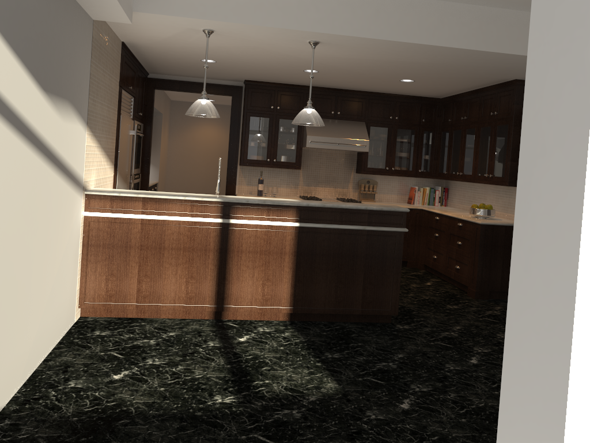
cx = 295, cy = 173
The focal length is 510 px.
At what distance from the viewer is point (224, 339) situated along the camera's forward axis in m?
4.06

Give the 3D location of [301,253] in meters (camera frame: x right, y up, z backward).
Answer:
(0.06, -0.72, -4.57)

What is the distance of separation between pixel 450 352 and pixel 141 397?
7.99 ft

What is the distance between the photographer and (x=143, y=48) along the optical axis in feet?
18.6

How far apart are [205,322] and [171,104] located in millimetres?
7359

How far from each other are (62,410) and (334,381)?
1.66 metres

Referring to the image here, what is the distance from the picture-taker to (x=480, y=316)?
5.21 m

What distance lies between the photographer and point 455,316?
5.17m

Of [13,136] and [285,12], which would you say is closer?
[13,136]

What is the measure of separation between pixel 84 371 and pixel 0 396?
0.61 metres

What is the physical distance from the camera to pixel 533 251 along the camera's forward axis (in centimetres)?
79

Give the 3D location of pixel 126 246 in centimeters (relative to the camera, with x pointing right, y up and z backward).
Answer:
(-144, -62, -433)

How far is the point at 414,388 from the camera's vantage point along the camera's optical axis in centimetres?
339

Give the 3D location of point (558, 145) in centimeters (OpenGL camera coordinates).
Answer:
(39, 4, -75)

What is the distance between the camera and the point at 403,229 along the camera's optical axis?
4.69 m

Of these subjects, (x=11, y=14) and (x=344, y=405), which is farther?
(x=344, y=405)

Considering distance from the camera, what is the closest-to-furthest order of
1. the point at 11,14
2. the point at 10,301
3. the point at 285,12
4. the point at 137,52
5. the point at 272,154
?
the point at 11,14, the point at 10,301, the point at 285,12, the point at 137,52, the point at 272,154

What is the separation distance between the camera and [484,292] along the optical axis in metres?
5.94

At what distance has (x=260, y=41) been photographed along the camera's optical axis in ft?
16.2

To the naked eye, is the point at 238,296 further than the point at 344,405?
Yes

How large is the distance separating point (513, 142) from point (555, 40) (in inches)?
222

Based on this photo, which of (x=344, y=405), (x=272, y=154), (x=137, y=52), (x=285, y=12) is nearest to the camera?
(x=344, y=405)

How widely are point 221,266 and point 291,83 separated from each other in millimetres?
3749
